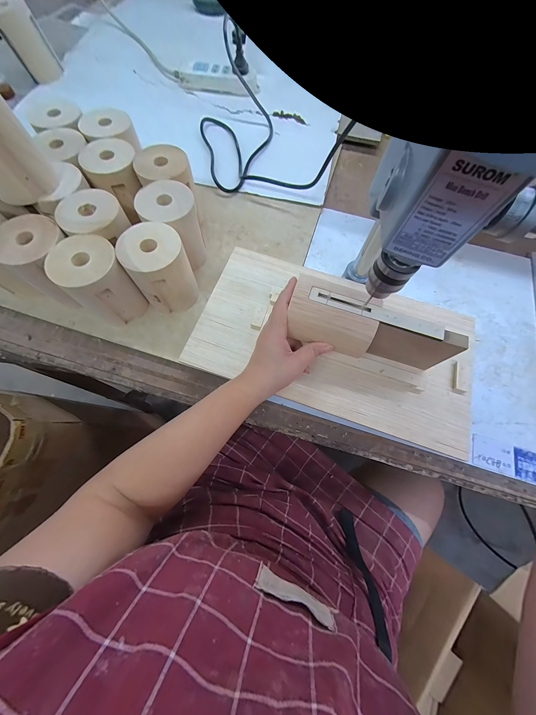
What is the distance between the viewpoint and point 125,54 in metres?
0.572

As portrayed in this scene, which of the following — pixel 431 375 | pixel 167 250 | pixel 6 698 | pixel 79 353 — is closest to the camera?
pixel 6 698

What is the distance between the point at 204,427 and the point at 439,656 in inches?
18.86

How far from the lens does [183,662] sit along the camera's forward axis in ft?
0.427

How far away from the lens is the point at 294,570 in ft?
0.848

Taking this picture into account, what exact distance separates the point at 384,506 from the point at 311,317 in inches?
13.96

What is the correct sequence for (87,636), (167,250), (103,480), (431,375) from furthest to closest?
(431,375), (167,250), (103,480), (87,636)

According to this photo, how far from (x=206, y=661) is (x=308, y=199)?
0.592 m

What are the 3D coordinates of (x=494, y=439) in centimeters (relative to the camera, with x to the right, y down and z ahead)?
(31.6, 11.5, 33.8)

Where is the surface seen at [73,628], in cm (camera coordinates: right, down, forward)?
(-10.5, 14.7, 13.1)

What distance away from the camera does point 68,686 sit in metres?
0.117

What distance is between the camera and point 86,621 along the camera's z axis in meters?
0.137

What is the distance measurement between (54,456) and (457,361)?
653 millimetres

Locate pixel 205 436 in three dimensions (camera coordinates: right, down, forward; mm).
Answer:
(-68, 86, 264)

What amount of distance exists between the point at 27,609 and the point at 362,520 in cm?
40.3

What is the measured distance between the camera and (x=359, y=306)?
271 mm

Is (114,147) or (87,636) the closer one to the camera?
(87,636)

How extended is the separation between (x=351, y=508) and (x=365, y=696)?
0.889 ft

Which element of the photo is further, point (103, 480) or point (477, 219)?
point (103, 480)

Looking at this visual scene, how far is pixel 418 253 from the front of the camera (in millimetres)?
168

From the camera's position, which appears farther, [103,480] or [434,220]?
[103,480]

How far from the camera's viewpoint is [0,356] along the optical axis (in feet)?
1.357

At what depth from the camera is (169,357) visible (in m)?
0.355
